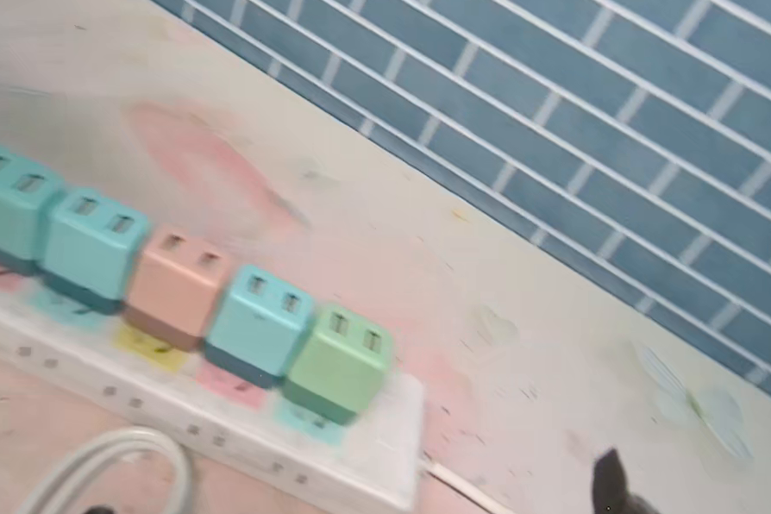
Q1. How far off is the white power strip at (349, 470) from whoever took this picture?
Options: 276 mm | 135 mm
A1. 276 mm

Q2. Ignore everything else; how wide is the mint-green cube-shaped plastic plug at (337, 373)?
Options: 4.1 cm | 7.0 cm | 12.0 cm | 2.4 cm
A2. 4.1 cm

